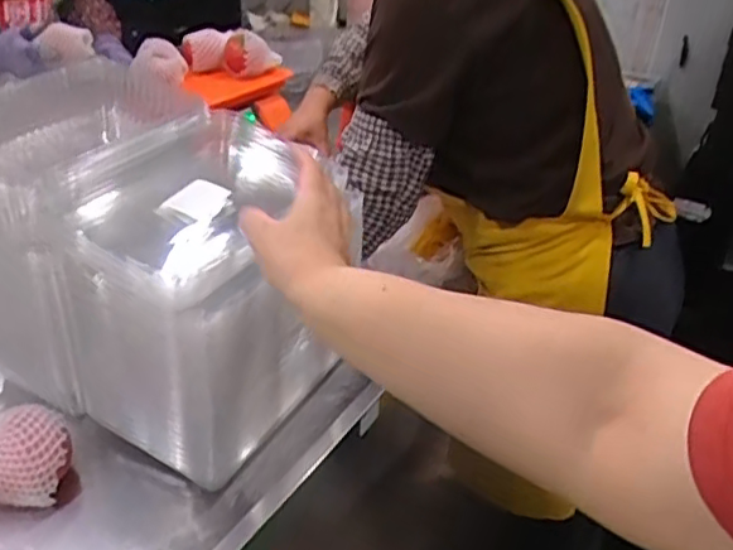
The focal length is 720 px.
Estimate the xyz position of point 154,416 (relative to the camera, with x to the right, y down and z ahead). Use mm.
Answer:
(-193, 129, 653)

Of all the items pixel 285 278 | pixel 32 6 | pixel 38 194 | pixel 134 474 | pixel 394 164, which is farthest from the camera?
pixel 32 6

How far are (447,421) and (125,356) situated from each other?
322 mm

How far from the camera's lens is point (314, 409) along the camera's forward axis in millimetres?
768

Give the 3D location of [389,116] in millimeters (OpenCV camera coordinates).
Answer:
(25, -174, 800)

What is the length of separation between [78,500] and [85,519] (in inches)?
1.05

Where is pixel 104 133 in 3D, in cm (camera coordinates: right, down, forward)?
(-31.3, -16.9, 85.5)

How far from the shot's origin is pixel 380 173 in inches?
32.96

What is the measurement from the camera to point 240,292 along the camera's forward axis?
1.977 feet

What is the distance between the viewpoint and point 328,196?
1.844ft

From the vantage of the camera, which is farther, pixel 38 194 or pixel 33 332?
pixel 33 332

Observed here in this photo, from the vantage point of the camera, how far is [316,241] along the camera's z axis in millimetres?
518

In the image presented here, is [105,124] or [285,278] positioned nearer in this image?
[285,278]

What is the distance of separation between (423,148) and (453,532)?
34.24 inches

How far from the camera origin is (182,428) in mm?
643

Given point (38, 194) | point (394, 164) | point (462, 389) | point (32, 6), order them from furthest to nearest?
point (32, 6) → point (394, 164) → point (38, 194) → point (462, 389)

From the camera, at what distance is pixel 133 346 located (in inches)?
24.25

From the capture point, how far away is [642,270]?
0.872 metres

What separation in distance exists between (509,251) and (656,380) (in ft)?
1.699

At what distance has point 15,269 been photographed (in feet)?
2.213

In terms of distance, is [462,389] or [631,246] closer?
[462,389]

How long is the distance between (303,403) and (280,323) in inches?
4.46

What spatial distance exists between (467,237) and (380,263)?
12.3 cm
